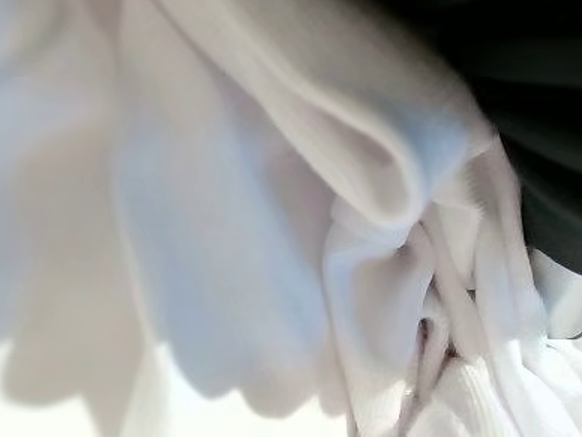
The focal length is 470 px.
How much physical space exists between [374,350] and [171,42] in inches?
2.50

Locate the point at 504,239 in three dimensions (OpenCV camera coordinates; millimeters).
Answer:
(37, 4, 77)

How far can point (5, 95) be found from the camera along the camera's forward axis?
11.9 cm

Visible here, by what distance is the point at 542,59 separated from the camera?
0.203 ft

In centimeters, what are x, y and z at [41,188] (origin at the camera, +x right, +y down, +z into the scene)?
(-5.6, -0.6, 11.4)

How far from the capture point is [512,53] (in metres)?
0.06

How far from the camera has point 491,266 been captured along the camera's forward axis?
8.1 centimetres

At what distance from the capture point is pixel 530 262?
7.6 cm

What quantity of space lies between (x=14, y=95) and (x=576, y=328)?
0.420 feet

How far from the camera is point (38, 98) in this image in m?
0.10

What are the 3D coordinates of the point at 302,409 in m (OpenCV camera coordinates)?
(0.002, 0.035, 0.083)

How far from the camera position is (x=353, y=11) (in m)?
0.07

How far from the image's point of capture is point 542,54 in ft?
0.20

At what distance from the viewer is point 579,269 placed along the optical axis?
73 mm
